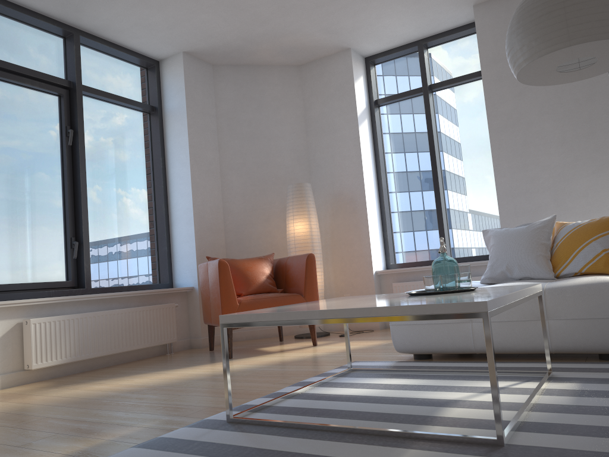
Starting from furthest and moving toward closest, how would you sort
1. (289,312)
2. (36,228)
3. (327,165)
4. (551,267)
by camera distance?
(327,165), (36,228), (551,267), (289,312)

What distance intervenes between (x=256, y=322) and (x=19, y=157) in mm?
3199

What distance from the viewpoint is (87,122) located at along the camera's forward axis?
4877 mm

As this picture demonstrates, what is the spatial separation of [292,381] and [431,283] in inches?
42.4

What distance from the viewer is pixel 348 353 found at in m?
3.06

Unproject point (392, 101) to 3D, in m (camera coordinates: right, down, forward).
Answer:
(0.97, -1.41, 5.85)

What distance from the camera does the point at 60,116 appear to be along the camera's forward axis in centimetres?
465

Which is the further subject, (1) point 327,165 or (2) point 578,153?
(1) point 327,165

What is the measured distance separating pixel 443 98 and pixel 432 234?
1.44m

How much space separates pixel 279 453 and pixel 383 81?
498 centimetres

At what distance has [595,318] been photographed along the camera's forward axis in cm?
273

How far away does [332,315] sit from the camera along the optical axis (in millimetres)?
1910

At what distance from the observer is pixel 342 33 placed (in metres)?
5.32

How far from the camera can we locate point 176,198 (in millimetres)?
5364

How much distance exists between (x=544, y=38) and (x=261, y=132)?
3.81 metres

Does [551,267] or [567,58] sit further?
[551,267]

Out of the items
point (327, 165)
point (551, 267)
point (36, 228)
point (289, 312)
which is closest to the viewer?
point (289, 312)

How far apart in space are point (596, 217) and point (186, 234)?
12.2ft

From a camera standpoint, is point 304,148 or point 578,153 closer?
point 578,153

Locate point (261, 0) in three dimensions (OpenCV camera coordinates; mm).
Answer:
(-369, -1973, 4575)

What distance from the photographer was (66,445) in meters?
2.06

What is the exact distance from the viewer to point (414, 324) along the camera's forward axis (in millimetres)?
3249

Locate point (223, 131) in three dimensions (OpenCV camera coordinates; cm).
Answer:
(-87, -105, 573)
